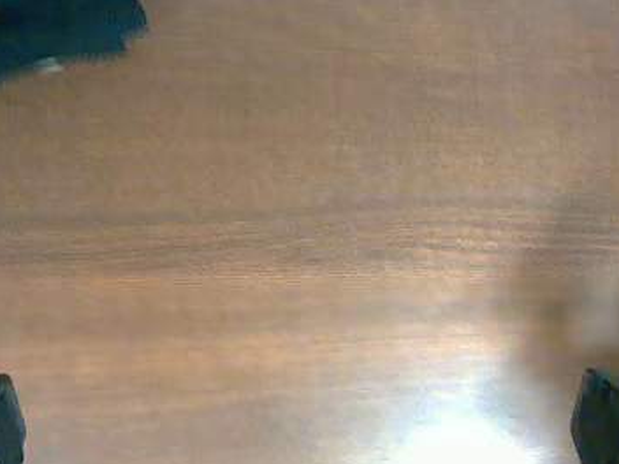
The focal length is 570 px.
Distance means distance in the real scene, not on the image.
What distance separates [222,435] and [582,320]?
0.330 m

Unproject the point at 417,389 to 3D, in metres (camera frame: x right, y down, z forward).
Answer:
(0.088, 0.127, 0.472)

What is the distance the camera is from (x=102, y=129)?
43.1 cm

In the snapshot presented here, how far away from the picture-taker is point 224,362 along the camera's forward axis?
1.428 feet

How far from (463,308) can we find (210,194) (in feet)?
0.762

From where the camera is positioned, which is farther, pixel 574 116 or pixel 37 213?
pixel 574 116

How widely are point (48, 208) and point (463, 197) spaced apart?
13.27 inches

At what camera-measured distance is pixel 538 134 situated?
52.6cm

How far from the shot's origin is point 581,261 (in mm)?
523

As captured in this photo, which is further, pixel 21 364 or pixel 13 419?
pixel 21 364

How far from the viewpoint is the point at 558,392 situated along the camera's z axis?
503 millimetres

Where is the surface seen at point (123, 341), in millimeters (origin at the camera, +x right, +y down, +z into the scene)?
(-135, 80, 419)

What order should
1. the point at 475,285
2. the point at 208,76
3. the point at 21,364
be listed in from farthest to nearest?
the point at 475,285 → the point at 208,76 → the point at 21,364

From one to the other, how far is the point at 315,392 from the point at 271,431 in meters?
0.044

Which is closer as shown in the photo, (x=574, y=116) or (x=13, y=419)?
(x=13, y=419)

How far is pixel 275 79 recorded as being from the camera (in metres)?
0.469

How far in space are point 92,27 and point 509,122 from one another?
36.2cm

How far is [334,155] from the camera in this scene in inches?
18.68

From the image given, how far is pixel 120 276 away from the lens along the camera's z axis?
42.3 cm

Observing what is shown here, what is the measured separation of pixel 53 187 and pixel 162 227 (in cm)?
8.5

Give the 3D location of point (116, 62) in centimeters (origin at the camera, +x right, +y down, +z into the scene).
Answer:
(-15.1, -13.3, 43.8)

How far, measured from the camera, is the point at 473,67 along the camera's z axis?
51.7 cm

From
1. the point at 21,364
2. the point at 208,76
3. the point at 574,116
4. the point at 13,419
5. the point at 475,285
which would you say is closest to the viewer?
the point at 13,419
